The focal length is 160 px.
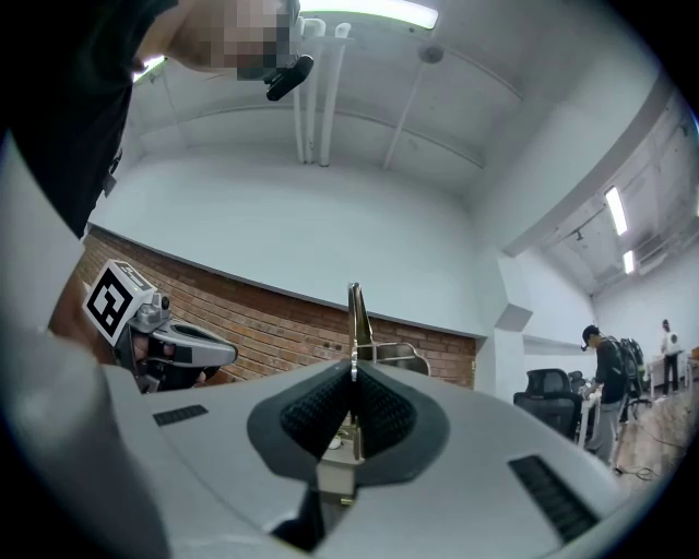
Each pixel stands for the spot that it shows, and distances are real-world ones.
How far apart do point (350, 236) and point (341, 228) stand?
92mm

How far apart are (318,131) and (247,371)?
2062mm

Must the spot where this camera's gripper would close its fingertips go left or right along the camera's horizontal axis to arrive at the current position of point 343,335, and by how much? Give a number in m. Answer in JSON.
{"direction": "left", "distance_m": 0.049}

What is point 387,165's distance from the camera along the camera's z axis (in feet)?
5.36

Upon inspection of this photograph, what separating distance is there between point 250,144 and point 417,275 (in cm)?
250.6

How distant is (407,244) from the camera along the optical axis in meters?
1.23

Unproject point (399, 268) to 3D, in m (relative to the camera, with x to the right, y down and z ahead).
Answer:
(0.322, -0.078, 1.114)

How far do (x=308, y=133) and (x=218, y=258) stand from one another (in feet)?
4.42

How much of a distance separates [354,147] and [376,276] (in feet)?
5.07

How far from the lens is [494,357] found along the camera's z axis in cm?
88.5

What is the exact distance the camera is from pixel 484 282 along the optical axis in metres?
1.16

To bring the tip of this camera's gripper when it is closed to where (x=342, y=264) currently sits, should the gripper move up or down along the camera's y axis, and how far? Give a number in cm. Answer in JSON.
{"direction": "up", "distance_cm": 14.6}

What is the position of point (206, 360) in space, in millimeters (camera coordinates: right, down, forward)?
(-175, 98, 147)

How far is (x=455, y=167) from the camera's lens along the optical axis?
58.54 inches

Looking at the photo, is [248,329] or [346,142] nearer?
[248,329]

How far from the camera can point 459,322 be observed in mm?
1014

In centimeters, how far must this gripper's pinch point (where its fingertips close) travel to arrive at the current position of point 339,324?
93.6

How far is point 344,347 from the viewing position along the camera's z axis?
0.95 meters

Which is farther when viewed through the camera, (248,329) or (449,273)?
(449,273)

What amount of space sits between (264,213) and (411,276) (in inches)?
46.31

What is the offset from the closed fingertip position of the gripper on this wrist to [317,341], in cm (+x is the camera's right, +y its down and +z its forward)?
(-20.5, 31.9, 83.7)

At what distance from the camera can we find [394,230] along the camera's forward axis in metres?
1.26

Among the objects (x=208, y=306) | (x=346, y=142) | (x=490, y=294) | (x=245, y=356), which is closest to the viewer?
(x=245, y=356)

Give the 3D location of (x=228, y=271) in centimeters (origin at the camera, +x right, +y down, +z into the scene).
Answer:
(-76.9, -5.0, 88.4)

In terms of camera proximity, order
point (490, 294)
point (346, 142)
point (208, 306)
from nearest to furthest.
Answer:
point (208, 306)
point (490, 294)
point (346, 142)

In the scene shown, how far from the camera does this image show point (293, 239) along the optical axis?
1062 millimetres

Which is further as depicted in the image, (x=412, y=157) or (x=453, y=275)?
(x=412, y=157)
